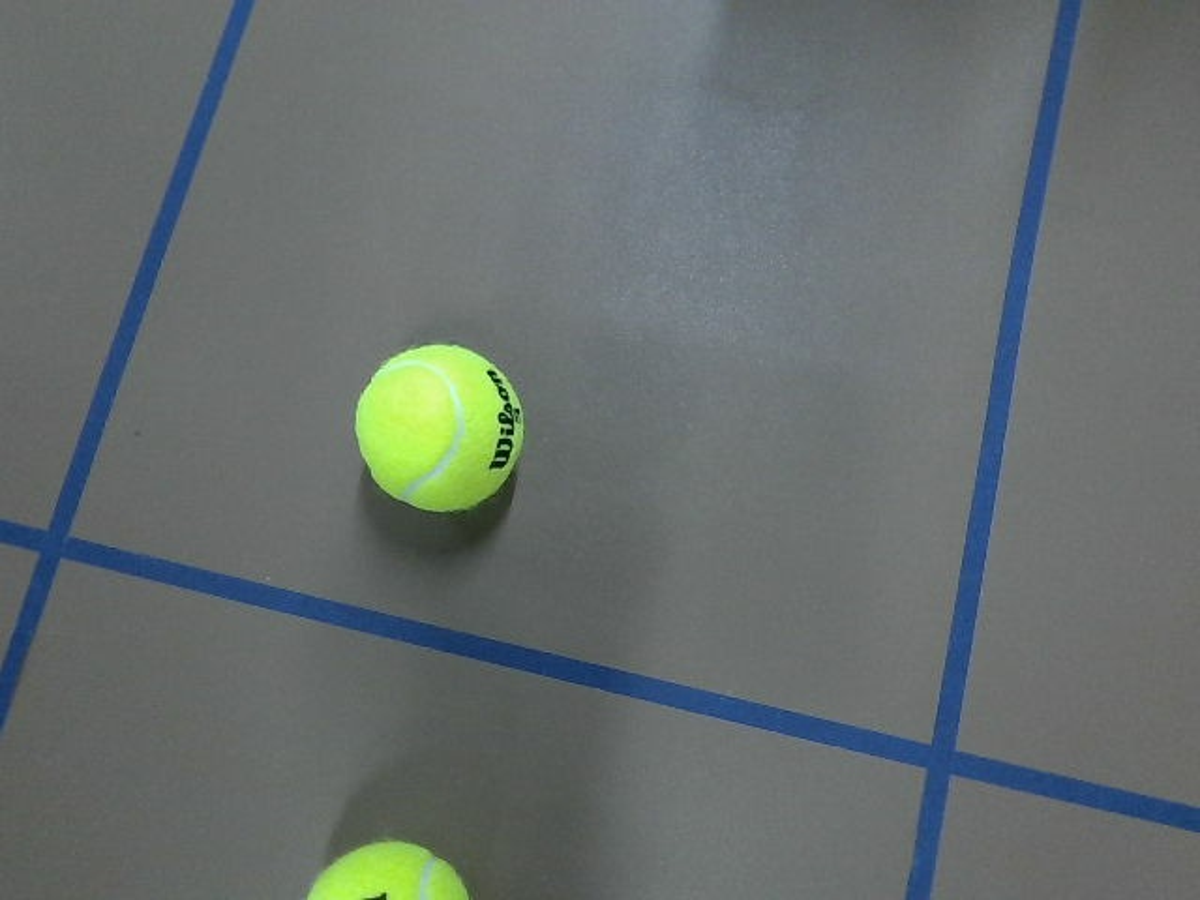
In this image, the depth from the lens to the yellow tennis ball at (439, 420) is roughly 33.3cm.
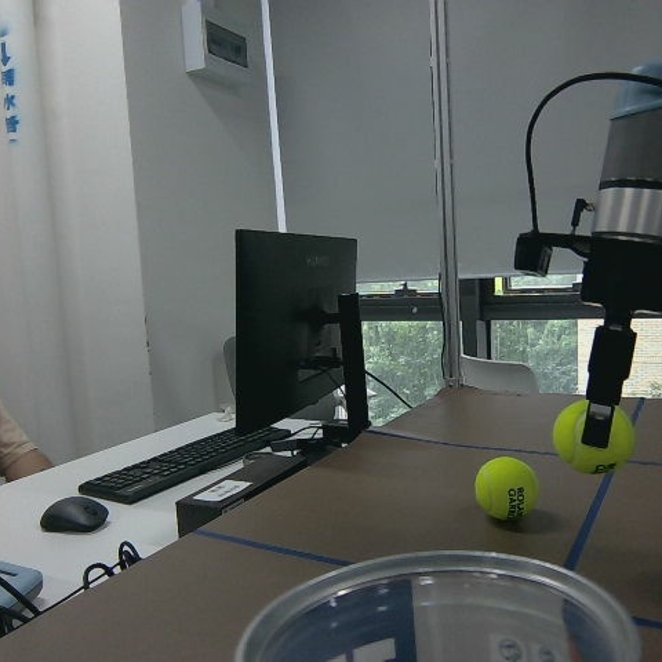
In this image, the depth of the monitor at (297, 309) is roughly 112.4cm.
